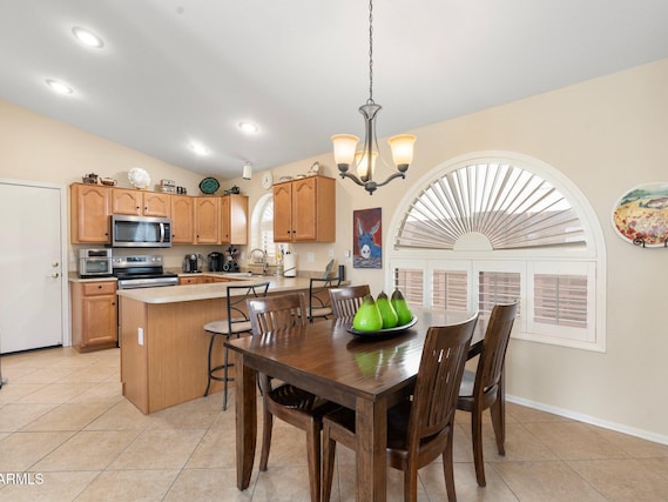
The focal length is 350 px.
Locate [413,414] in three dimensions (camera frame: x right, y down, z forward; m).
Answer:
(0.31, 0.63, 1.34)

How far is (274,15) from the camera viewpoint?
2272 mm

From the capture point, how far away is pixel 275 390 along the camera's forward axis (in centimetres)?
192

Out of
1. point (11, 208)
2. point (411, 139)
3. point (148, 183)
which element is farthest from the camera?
point (148, 183)

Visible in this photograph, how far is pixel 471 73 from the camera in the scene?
8.32 ft

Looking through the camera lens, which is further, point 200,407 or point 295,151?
point 295,151

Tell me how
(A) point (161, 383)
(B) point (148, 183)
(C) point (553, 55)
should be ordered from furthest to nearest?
(B) point (148, 183), (A) point (161, 383), (C) point (553, 55)

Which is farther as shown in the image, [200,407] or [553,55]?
[200,407]

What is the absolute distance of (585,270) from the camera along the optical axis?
2511 millimetres

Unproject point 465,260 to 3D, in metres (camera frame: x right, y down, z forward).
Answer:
(1.18, 0.08, 3.12)

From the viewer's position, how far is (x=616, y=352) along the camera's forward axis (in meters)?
2.39

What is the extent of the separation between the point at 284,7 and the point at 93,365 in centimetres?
394

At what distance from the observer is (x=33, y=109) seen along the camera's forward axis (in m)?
4.24

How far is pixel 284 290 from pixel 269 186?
2.08 meters

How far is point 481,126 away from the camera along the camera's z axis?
9.70ft

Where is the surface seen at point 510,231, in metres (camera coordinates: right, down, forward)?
(1.47, -0.17, 2.89)

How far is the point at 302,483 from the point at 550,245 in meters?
2.39

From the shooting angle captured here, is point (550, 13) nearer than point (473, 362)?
Yes

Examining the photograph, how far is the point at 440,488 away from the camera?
1.83m

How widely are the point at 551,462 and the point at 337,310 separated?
1.57 m

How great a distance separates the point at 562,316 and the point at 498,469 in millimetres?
1268

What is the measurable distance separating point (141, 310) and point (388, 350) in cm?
201

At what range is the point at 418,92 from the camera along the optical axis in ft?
9.31
